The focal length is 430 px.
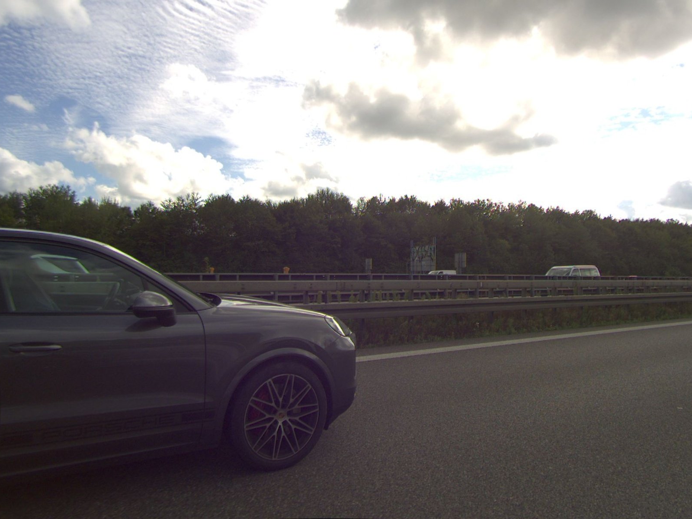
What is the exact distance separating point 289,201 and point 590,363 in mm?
74014

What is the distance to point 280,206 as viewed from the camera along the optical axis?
256 feet

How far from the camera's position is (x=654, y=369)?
657cm

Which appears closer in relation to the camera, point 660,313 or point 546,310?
point 546,310

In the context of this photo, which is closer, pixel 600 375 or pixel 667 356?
pixel 600 375

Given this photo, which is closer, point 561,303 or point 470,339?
point 470,339

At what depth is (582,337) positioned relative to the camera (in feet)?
30.3

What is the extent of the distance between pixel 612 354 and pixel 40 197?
81.7 meters

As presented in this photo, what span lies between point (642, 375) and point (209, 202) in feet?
256

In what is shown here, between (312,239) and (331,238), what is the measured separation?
353 cm

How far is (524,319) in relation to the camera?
1107 cm

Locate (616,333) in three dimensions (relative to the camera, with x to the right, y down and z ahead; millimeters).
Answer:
(6068, 1607, 9816)

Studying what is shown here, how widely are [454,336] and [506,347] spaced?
1.25 meters

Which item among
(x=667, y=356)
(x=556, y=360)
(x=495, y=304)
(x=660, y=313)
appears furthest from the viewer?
(x=660, y=313)

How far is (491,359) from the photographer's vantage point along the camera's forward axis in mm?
6777

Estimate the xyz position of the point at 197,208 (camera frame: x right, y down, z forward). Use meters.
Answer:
(-26.13, -8.58, 73.74)

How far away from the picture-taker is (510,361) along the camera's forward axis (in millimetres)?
6718

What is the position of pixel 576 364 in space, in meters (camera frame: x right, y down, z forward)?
(3.51, 1.54, 6.63)

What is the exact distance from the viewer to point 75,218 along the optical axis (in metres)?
63.0

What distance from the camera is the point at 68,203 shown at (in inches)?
2547

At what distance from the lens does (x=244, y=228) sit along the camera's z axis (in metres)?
70.8

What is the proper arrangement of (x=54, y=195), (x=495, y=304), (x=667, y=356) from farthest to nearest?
(x=54, y=195) > (x=495, y=304) > (x=667, y=356)

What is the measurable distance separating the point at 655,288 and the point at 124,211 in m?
77.8
